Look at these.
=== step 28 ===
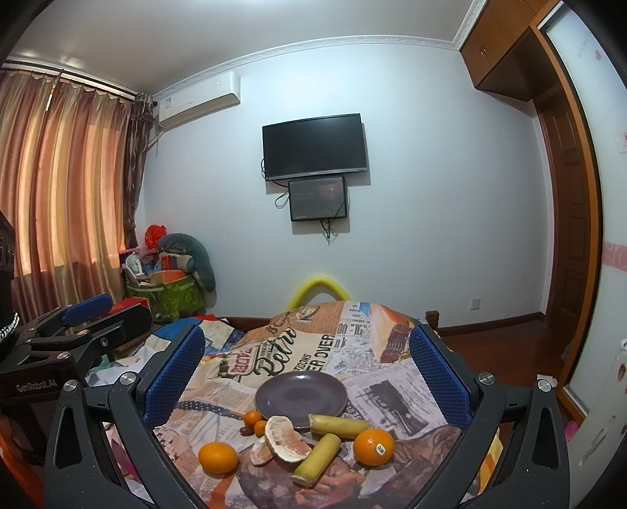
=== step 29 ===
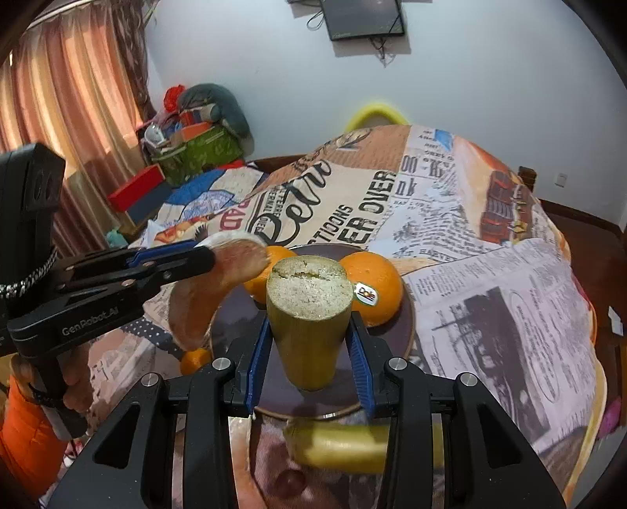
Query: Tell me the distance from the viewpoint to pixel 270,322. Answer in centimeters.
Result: I'd estimate 11 centimetres.
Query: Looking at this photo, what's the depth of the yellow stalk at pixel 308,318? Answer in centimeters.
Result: 9 centimetres from the camera.
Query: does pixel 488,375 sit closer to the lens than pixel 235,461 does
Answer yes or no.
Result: no
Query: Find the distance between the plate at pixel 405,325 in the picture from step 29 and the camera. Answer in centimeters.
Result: Around 19 centimetres.
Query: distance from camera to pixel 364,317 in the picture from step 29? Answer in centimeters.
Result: Around 18 centimetres.
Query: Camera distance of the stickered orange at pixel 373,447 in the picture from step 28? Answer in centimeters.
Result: 27 centimetres, roughly.
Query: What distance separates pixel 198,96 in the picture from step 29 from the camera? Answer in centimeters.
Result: 124 centimetres or so.
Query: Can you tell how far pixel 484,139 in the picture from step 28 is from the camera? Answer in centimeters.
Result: About 135 centimetres from the camera.
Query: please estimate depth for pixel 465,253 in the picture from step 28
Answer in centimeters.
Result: 154 centimetres or so.
